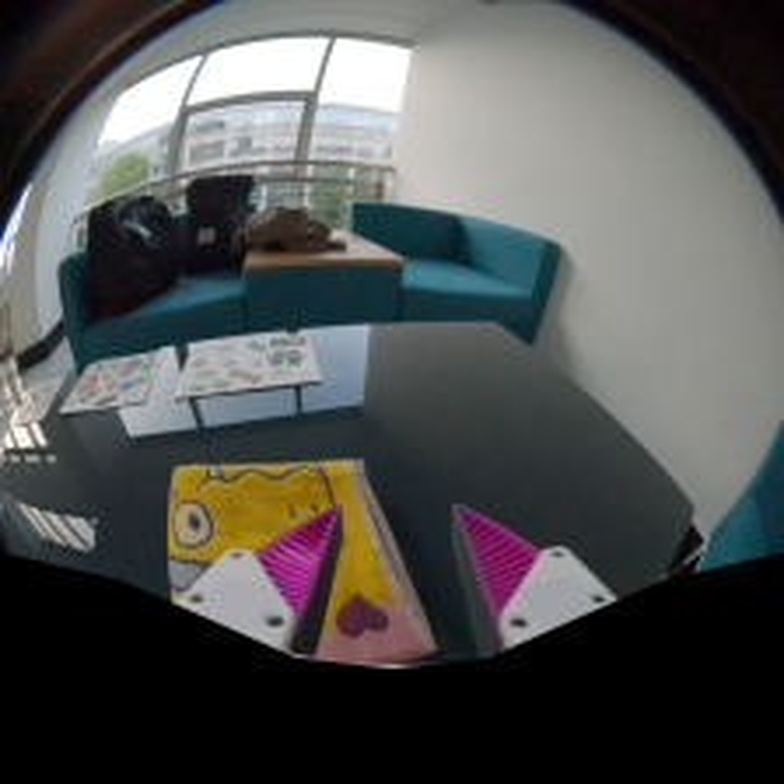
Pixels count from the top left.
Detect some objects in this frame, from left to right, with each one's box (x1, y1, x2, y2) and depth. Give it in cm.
1. yellow cartoon towel: [168, 462, 438, 665], 15.6 cm
2. white sticker sheet: [175, 332, 322, 399], 41.7 cm
3. black bag: [182, 175, 256, 273], 88.2 cm
4. brown bag: [245, 203, 329, 252], 74.2 cm
5. teal sofa: [350, 200, 560, 343], 132.9 cm

